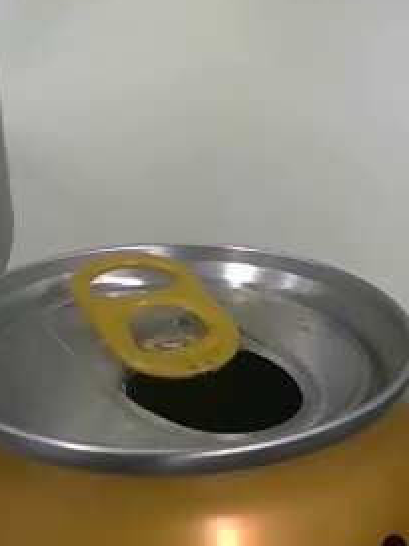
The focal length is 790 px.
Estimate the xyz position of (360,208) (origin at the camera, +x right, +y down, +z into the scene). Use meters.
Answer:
(0.086, -0.035, 0.438)

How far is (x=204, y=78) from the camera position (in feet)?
1.48

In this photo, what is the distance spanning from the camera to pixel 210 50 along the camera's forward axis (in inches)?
18.04

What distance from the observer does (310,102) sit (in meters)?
0.46

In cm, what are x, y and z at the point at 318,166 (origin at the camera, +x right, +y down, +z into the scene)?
(6.3, -5.9, 44.3)

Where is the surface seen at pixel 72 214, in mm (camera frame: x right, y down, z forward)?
(-70, -31, 419)

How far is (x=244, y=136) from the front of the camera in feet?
1.46

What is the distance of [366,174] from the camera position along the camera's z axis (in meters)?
0.45

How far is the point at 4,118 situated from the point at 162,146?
0.09 metres

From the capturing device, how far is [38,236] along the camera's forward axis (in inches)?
16.27

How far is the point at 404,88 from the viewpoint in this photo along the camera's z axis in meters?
0.46

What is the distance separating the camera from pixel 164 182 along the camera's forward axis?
431 millimetres

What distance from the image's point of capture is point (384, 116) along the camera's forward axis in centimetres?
45.7
